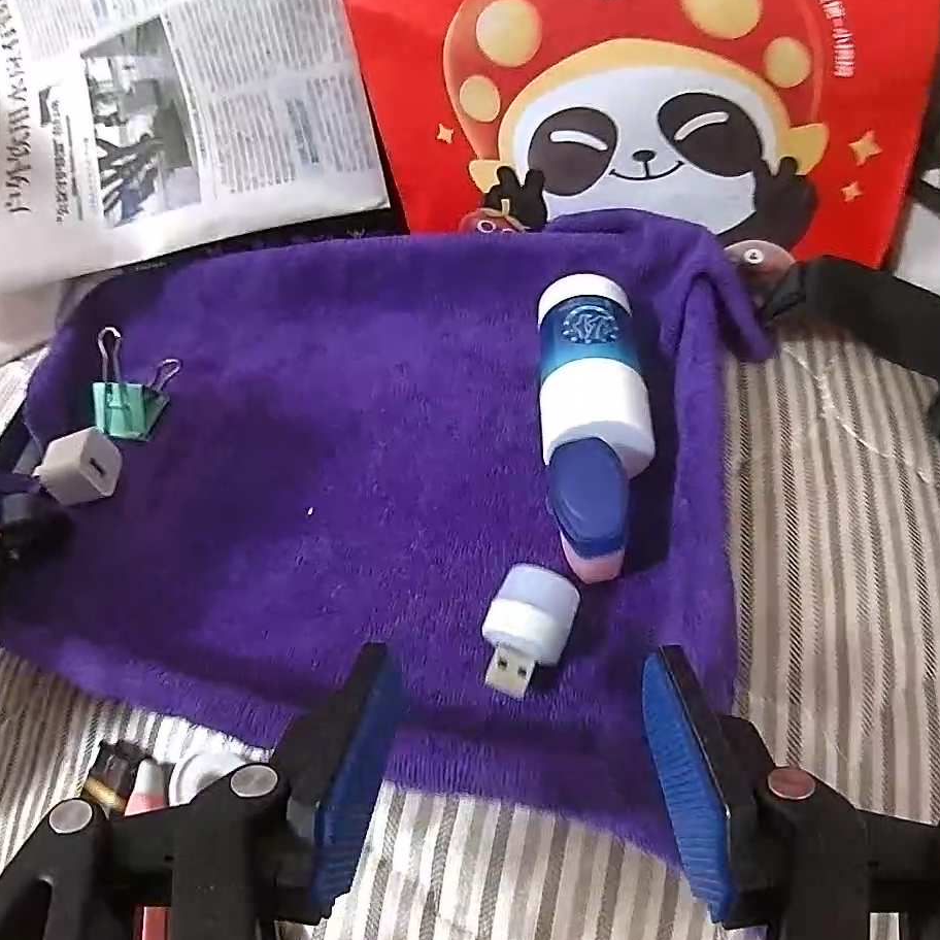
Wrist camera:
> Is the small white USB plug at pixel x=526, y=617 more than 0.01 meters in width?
yes
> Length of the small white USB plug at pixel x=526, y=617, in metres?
approx. 0.037 meters
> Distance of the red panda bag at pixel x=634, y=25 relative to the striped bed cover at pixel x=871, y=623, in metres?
approx. 0.222 meters
